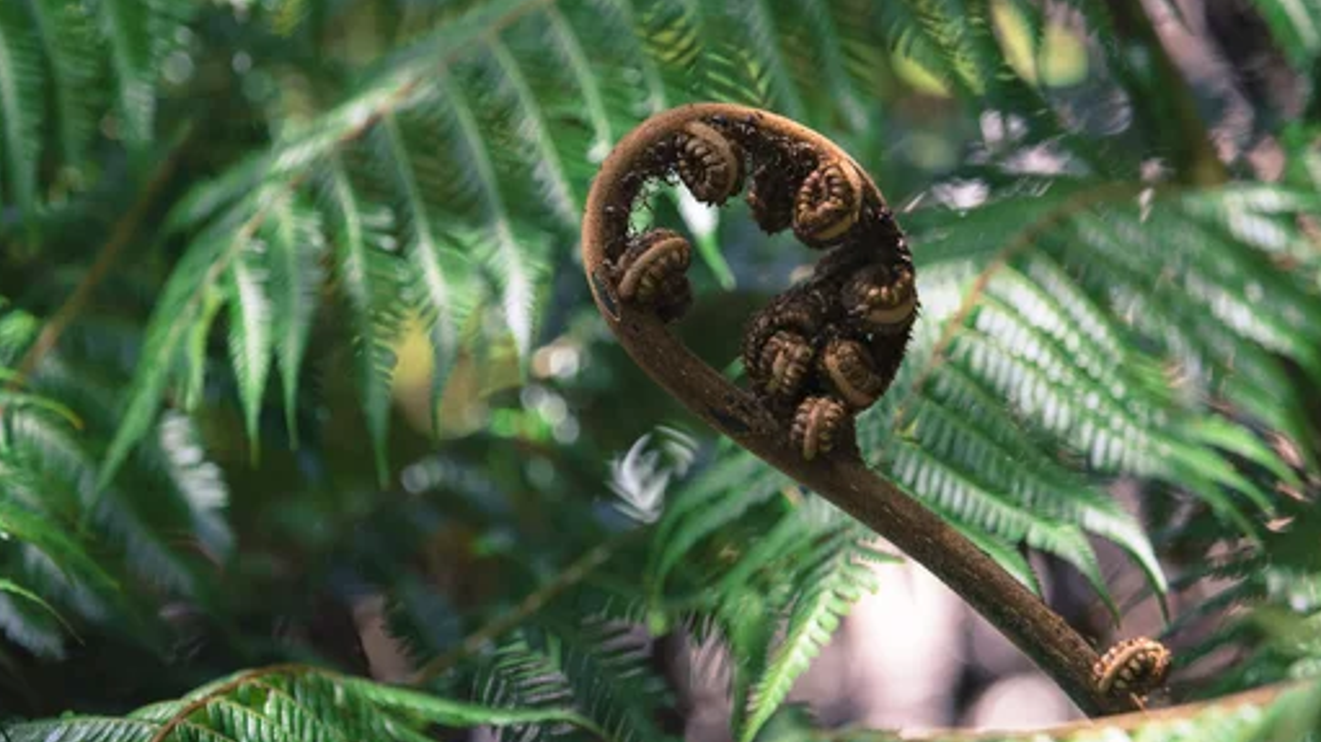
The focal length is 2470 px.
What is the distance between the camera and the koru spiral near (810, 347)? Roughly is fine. 631 mm.
